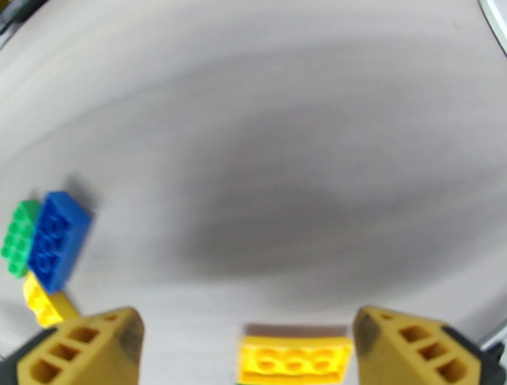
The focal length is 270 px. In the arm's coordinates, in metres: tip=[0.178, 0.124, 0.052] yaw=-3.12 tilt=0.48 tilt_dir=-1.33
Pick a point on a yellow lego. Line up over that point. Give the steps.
Yellow lego: at (295, 358)
Going straight down, the gripper lands at: (265, 286)
Error right in the image ≈ 0.018 m
Error up in the image ≈ -0.042 m
Image right, in the arm's axes = (cos(yaw), sin(yaw)) = (cos(-3.12), sin(-3.12)) = (-1.000, -0.022)
Image up, in the arm's axes = (-sin(yaw), cos(yaw)) = (0.022, -1.000)
Move = error right · image right + error up · image up = 0.018 · (-1.000, -0.022) + (-0.042) · (0.022, -1.000) = (-0.019, 0.042) m
New position = tip + move = (0.178, 0.124) + (-0.019, 0.042) = (0.159, 0.166) m
Length of the move = √((-0.019)² + 0.042²) = 0.046 m
Lined up to begin with (within 0.02 m)? 0.046 ≥ 0.02, so no
